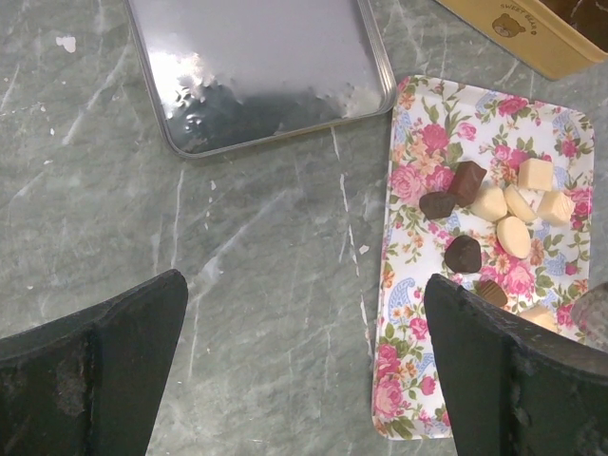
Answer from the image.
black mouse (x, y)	Not in this picture
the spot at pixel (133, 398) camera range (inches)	4.3
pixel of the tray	(422, 142)
